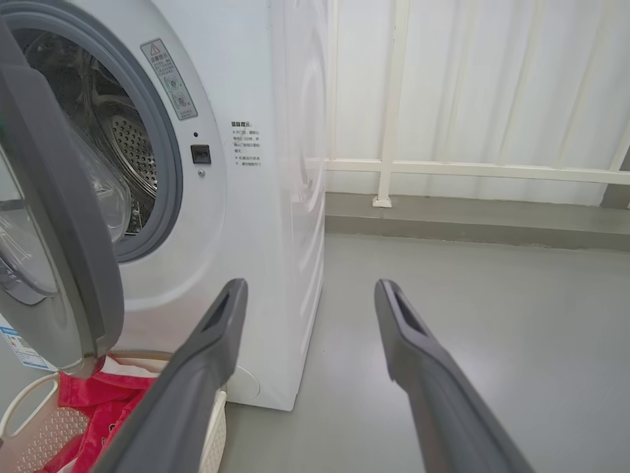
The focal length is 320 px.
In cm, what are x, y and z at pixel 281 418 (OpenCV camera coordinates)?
(-5.8, 31.2, 55.1)

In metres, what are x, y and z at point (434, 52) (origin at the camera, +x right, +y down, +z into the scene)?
(0.377, -0.588, 1.031)

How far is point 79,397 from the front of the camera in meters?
0.46

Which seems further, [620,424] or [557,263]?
[557,263]

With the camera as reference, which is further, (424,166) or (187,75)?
(424,166)

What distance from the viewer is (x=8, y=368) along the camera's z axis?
0.64 meters

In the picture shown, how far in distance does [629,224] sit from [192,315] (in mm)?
1432

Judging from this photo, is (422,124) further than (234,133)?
Yes

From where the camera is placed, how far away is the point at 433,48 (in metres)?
1.03

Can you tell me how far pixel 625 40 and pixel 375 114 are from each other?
759mm

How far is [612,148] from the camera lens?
1099 mm

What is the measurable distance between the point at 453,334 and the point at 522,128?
783 millimetres

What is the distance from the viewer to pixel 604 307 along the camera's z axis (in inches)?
32.23

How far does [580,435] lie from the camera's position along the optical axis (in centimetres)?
52.6

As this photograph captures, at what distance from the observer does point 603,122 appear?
1.06 m

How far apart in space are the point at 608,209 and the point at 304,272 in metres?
1.32

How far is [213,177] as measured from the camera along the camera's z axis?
1.217 ft

